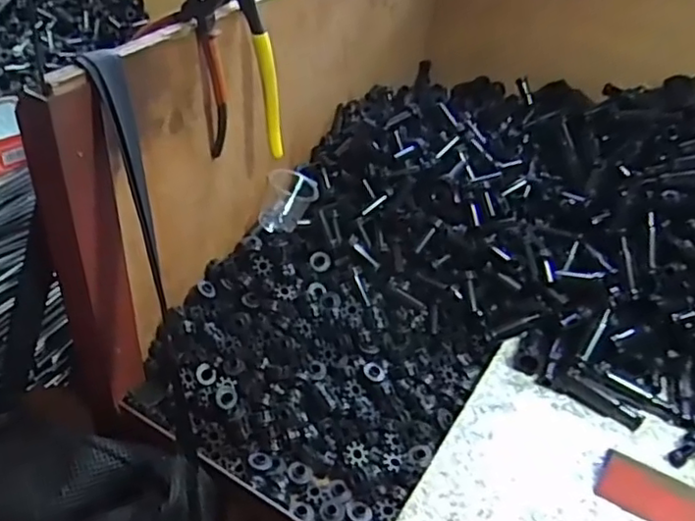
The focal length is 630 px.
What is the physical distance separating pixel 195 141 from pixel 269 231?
13.9cm

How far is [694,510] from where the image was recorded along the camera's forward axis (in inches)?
18.57

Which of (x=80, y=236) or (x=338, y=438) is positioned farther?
(x=338, y=438)

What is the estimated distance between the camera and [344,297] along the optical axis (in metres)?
0.588

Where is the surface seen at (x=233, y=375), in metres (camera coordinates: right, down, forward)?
(-0.098, 0.098, 0.521)

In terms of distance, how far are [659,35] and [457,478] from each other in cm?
58.8

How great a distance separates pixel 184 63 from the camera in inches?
17.57

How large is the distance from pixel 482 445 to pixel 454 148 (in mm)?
293

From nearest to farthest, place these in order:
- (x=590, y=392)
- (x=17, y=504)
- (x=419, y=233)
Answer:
(x=17, y=504), (x=590, y=392), (x=419, y=233)

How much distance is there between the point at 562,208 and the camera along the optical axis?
65.8 cm

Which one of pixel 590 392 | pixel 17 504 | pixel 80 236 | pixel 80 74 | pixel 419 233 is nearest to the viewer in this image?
pixel 80 74

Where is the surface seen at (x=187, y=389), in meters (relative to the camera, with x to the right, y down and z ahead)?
(-0.137, 0.110, 0.518)

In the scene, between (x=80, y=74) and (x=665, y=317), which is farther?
(x=665, y=317)

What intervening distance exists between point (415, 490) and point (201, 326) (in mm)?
220

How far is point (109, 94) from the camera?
1.219ft

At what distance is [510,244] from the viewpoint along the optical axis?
61.9 cm

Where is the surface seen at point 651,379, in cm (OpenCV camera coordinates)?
(26.1, 10.4, 58.6)

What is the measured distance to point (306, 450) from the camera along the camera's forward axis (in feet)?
1.616

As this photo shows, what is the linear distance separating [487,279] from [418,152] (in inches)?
5.72

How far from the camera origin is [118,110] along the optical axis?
0.376m

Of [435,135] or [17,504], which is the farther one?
[435,135]

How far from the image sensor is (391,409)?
532mm

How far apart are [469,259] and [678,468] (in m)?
0.236
